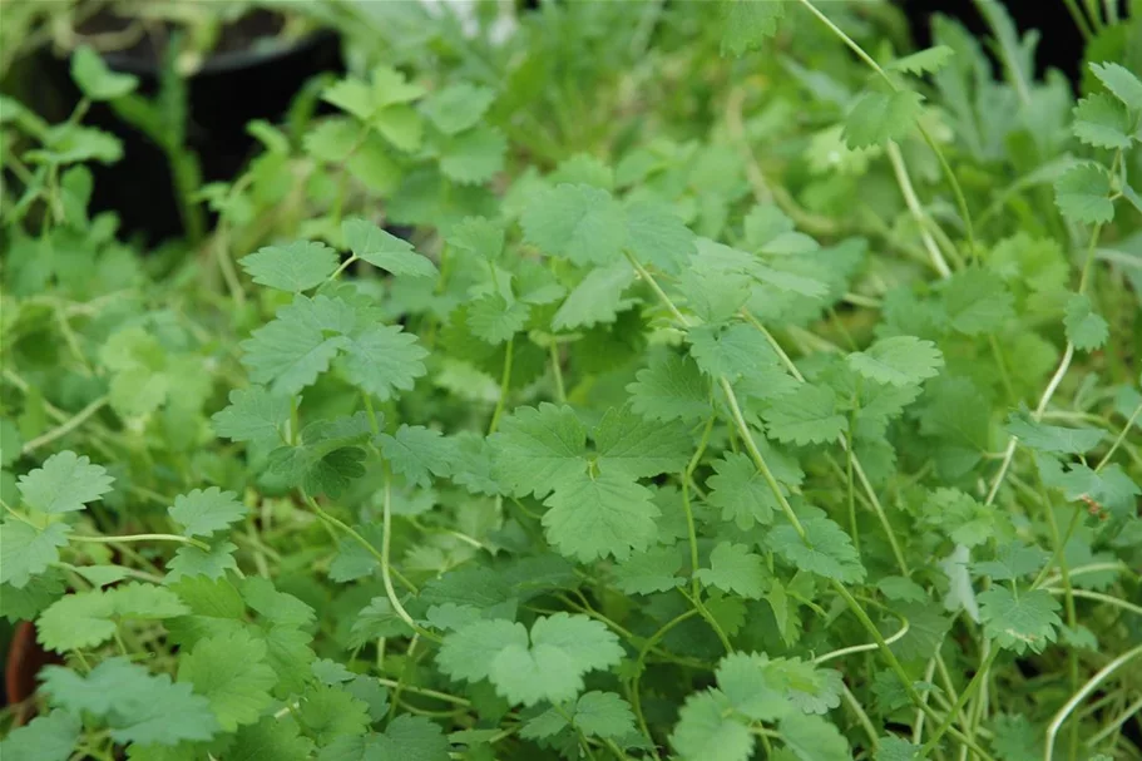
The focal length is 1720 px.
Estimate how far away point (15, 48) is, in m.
0.664
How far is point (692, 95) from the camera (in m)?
0.599
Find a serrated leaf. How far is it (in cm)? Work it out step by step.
Position in the image: (599, 517)
Opposite edges: (543, 518), (658, 514)
Apparent size = √((658 − 543)² + (518 − 514)²) = 115 px
Actual size ≈ 2.1 cm
Distance = focal length × actual size / apparent size = 1720 × 2.1 / 115 = 31.4 cm
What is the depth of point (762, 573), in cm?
32.3
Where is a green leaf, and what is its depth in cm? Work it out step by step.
Position in the image: (530, 656)
Opposite edges: (438, 658), (622, 652)
Apparent size = √((622 − 438)² + (658 − 652)²) = 184 px
Actual size ≈ 3.2 cm
Distance = focal length × actual size / apparent size = 1720 × 3.2 / 184 = 29.9 cm
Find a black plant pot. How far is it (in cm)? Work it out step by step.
Position in the image: (206, 120)
Opposite edges: (93, 168), (339, 55)
Apparent size = √((339 − 93)² + (168 − 55)²) = 271 px
Actual size ≈ 10.6 cm
Distance = focal length × actual size / apparent size = 1720 × 10.6 / 271 = 67.3 cm
